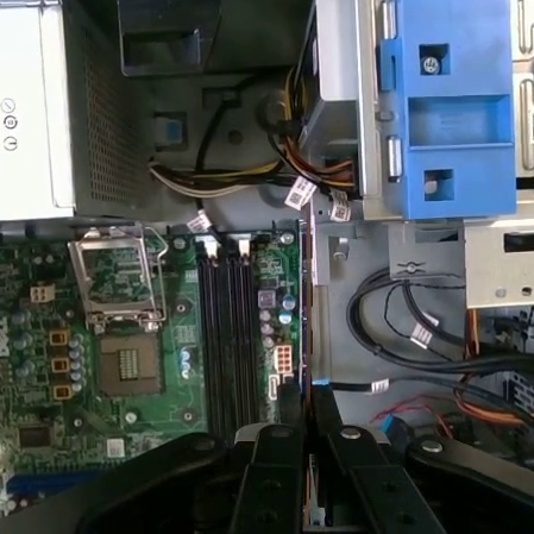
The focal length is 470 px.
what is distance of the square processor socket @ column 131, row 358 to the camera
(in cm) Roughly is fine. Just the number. 32
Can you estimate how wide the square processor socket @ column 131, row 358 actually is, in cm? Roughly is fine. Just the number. 4
